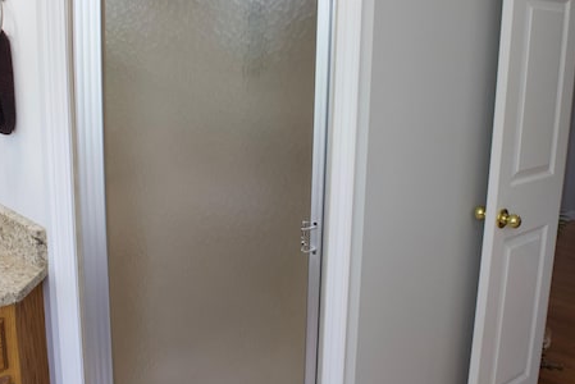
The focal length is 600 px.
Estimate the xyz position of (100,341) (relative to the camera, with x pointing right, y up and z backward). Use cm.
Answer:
(-55, -44, -178)

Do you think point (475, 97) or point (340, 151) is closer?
point (340, 151)

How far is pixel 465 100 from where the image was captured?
1.98 metres

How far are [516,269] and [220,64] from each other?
1.27 m

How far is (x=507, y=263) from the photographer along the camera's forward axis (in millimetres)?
2089

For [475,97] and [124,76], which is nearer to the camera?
[124,76]

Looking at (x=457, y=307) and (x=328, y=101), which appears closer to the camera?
(x=328, y=101)

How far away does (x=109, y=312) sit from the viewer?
1783 millimetres

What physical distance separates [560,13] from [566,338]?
1877 mm

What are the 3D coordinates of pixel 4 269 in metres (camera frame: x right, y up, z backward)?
(-0.76, -0.21, -1.63)

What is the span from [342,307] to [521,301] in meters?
0.84

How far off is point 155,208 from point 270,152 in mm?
375

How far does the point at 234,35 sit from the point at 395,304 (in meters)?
0.96

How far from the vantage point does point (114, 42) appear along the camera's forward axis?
1.66m

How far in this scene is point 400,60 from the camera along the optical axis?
67.7 inches

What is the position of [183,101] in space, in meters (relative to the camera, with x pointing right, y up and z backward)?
(-0.30, 0.26, -1.72)

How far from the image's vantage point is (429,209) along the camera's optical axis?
1.95 meters

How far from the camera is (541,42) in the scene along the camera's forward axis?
6.55 feet

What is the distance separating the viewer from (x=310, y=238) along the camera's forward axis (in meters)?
1.80

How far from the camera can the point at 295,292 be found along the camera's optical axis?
1.87m

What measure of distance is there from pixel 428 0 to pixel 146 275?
1167 millimetres
